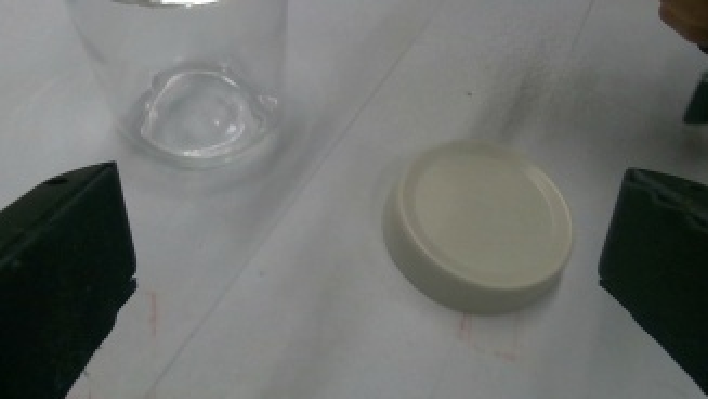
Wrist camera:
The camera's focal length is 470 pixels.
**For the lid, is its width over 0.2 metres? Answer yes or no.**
no

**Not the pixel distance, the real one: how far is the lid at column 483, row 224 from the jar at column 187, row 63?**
0.139 metres

